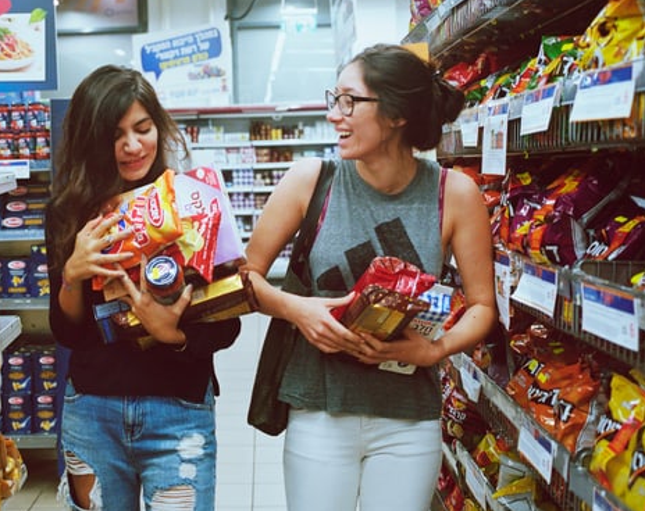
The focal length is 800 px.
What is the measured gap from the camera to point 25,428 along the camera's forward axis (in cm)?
418

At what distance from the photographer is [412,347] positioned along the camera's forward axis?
1.83 m

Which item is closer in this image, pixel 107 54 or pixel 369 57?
pixel 369 57

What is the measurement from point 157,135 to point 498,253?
3.06 feet

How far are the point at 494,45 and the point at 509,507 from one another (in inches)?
59.1

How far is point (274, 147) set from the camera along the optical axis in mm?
10593

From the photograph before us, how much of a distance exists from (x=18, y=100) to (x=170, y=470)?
3.15 m

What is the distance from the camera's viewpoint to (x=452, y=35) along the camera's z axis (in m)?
2.56

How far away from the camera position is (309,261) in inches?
77.0

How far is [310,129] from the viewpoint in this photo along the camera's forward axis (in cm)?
1045

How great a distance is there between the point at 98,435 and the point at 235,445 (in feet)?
10.6

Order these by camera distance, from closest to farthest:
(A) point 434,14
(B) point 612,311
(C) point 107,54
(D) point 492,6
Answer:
1. (B) point 612,311
2. (D) point 492,6
3. (A) point 434,14
4. (C) point 107,54

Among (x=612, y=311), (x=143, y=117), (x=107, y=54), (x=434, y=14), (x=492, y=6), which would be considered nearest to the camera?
(x=612, y=311)

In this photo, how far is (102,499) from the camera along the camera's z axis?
180 centimetres

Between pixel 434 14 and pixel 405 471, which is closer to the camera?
pixel 405 471

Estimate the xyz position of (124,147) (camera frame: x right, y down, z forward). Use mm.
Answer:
(-443, -241, 1739)

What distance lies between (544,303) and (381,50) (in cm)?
68

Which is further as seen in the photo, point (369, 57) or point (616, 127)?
point (369, 57)

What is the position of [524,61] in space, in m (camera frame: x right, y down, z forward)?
(0.58, -0.57, 2.42)

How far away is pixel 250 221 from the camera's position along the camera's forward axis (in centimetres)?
1049

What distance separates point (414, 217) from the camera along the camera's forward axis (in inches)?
75.9

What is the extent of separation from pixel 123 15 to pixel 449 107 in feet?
35.4

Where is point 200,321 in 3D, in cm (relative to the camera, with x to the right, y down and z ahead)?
(-26, 14, 171)
